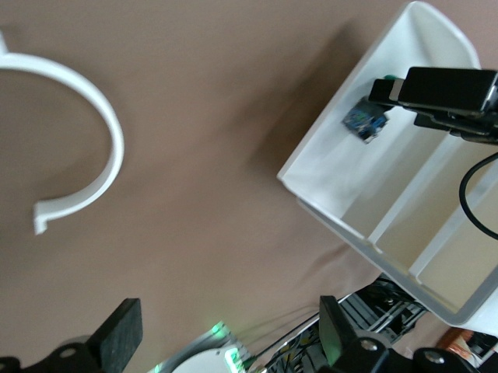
In the wrist camera's image, what's the vertical gap between the drawer seen at column 342, row 197 and the gripper's pointing direction? Roughly is fine. -> Up by 25 mm
Which side would I find the drawer seen at column 342, row 197 on relative to my fingers, left or right? -> Right
camera to the drawer seen at column 342, row 197 distance pls
Roughly is fine. -> 453 mm
